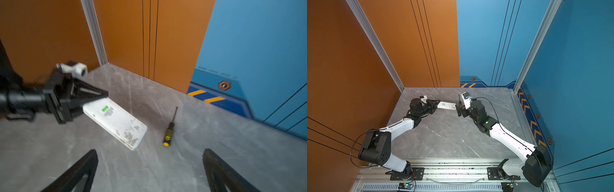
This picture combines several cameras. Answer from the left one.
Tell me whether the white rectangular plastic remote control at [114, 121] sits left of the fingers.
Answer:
yes
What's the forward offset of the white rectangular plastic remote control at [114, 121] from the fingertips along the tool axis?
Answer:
11.6 centimetres
